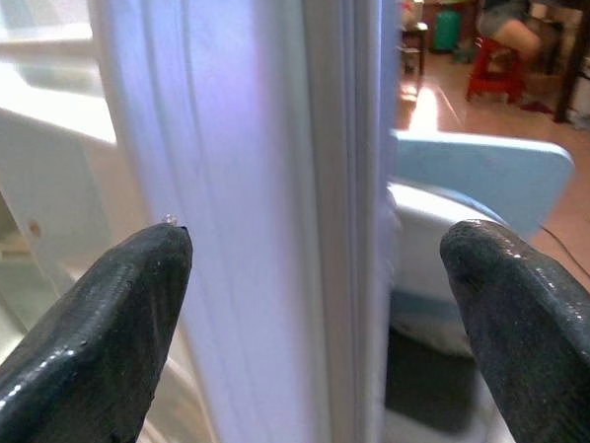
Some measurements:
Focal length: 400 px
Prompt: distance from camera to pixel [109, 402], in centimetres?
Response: approx. 6.2 cm

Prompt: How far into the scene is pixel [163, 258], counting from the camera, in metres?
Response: approx. 0.081 m

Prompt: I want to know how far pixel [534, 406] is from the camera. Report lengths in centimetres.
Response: approx. 6.9 cm

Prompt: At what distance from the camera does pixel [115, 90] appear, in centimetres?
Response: approx. 15.1 cm

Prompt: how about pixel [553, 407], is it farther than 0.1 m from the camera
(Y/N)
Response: N

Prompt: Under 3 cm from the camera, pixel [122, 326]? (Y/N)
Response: N

